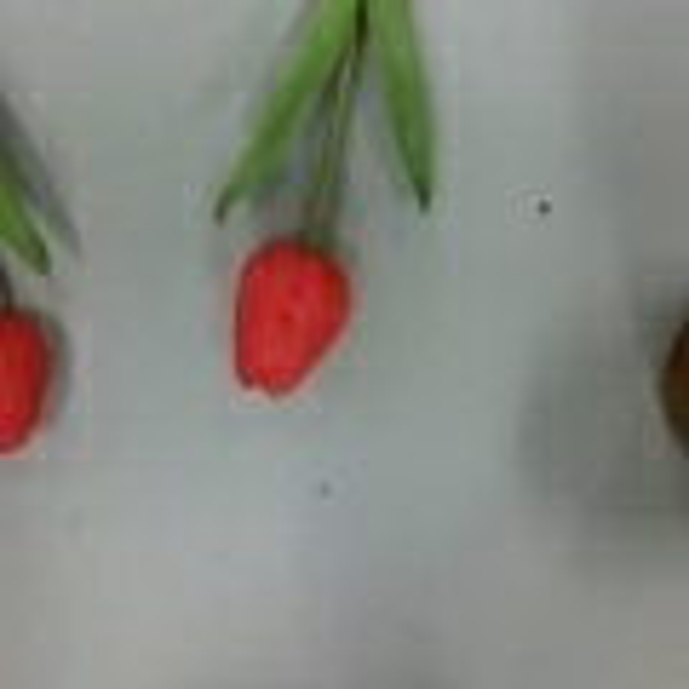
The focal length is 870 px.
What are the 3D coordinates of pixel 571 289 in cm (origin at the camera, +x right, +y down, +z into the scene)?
(6.3, -2.6, 27.8)

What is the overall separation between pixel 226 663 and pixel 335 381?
127mm

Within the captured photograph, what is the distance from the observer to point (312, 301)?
24.6 cm

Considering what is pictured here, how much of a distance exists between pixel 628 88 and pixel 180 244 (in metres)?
0.14

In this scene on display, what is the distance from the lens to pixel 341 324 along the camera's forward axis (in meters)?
0.26

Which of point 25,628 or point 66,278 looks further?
point 25,628

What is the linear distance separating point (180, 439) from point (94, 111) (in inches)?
4.25

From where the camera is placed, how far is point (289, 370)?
25.2 cm

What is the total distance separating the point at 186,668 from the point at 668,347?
0.21 m

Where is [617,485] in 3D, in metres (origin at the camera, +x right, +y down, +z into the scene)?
(0.086, 0.040, 0.308)

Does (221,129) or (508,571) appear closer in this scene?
(221,129)

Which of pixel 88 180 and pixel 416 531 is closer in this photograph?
pixel 88 180

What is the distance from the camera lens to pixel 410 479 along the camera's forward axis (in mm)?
305

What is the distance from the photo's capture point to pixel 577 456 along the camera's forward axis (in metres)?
0.30

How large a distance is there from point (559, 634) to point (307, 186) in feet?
0.64

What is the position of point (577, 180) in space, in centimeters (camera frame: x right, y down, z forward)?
(6.2, -5.8, 26.4)

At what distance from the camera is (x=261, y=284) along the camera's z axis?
0.24m

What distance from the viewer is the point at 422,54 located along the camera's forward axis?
0.816 feet

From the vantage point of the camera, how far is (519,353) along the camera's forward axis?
28.6cm

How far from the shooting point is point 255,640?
1.092ft

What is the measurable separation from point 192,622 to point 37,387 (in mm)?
113
